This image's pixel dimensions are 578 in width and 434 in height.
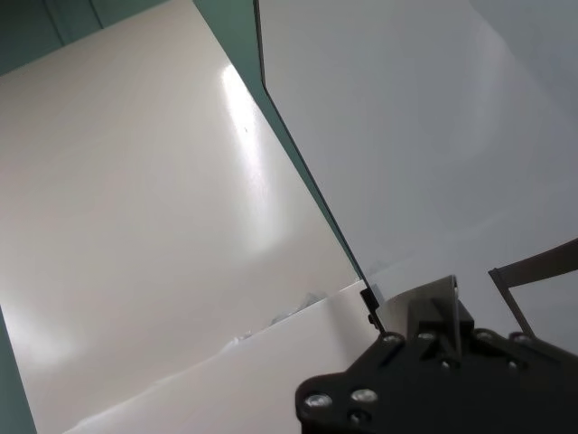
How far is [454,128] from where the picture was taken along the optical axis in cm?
39.2

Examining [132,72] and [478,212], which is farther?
[132,72]

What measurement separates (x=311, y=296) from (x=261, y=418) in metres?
0.283

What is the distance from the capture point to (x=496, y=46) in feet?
1.001

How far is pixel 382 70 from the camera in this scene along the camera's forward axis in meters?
0.467

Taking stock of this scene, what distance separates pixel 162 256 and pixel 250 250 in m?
0.237

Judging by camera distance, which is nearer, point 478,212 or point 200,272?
point 478,212

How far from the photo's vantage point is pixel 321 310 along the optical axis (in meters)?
1.169

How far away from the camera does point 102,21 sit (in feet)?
6.019

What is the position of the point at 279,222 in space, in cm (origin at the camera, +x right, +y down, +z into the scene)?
(-4.6, -0.5, 145.3)

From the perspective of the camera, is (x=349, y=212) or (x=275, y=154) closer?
(x=349, y=212)

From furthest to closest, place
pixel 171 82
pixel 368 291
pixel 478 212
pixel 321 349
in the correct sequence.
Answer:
pixel 171 82
pixel 321 349
pixel 368 291
pixel 478 212

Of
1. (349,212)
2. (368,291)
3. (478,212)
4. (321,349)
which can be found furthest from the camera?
(321,349)

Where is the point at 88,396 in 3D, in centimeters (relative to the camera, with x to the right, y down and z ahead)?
(-50.1, 41.2, 132.4)

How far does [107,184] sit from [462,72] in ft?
4.520

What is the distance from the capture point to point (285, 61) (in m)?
0.769

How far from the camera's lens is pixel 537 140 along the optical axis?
304 mm

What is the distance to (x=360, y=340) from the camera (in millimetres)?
1143

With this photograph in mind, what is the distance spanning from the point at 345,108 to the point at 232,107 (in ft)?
3.503

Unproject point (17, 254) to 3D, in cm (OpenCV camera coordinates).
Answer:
(-76.3, 8.1, 150.9)

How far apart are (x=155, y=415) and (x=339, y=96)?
0.841m

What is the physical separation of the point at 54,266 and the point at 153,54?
0.729 meters

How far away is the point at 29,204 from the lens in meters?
1.572
